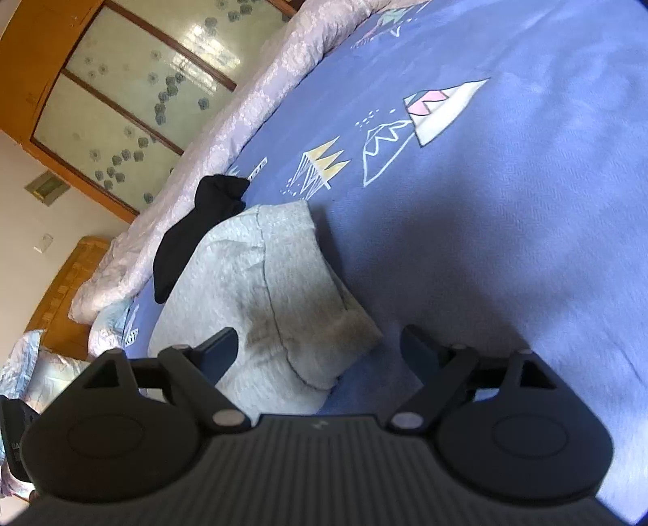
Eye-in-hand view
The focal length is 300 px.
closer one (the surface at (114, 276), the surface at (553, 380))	the surface at (553, 380)
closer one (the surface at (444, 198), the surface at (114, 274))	the surface at (444, 198)
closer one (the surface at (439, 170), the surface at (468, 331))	the surface at (468, 331)
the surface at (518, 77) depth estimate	18 cm
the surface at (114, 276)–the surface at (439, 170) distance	141 cm
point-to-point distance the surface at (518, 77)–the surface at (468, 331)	22 cm
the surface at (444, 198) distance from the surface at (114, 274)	142 cm
